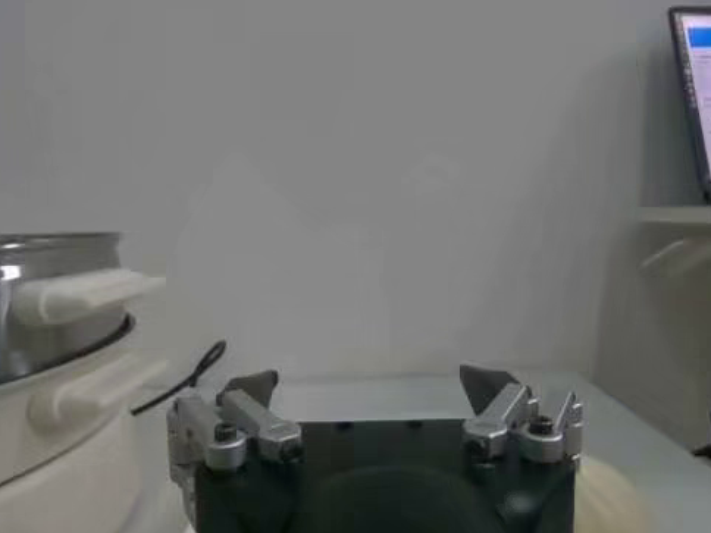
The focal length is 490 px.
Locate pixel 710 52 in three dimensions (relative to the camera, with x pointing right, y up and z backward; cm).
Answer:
(40.7, 24.6, -55.2)

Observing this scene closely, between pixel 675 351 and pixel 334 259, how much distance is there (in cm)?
47.0

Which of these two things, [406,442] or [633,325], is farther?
[633,325]

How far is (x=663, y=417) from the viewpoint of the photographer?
0.649m

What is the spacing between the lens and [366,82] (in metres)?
0.616

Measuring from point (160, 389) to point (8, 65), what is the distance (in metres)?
0.475

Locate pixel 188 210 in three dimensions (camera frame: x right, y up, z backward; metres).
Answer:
(-0.230, 0.077, -0.668)

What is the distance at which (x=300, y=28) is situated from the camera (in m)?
0.607

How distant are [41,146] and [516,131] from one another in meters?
0.626

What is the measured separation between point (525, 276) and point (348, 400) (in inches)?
11.15

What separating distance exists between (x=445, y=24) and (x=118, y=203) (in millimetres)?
490

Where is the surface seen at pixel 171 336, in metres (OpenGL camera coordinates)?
(-0.256, -0.098, -0.670)

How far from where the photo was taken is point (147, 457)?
47.2 centimetres

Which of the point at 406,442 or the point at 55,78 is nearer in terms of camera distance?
the point at 406,442

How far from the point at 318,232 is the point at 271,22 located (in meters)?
0.268

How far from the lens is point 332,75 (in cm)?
61.6

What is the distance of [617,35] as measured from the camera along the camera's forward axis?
0.594 metres

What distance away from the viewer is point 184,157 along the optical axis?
66.0cm

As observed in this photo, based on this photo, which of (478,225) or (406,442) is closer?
(406,442)

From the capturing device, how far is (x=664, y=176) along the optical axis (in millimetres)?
613

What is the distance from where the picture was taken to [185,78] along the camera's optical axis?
640 mm
